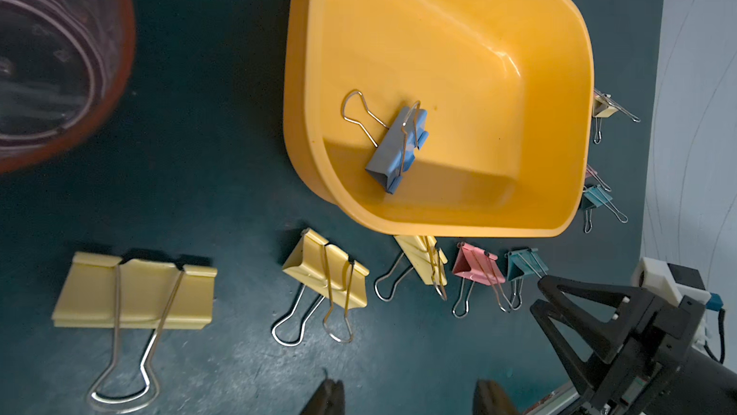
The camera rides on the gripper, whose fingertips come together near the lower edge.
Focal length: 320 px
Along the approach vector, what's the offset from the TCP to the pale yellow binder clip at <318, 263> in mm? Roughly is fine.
87 millimeters

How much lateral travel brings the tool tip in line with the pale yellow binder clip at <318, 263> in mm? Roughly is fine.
Left: 51 millimeters

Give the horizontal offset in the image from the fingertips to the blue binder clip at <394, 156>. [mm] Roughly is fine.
Left: 10 millimeters

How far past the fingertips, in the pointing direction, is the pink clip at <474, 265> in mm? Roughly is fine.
161 millimeters

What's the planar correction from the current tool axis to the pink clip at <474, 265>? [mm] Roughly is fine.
Right: 54 millimeters / down: 68 millimeters

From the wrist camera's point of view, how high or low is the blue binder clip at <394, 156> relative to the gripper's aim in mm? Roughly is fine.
Up: 29 millimeters

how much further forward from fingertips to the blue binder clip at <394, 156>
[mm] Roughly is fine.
135 millimeters

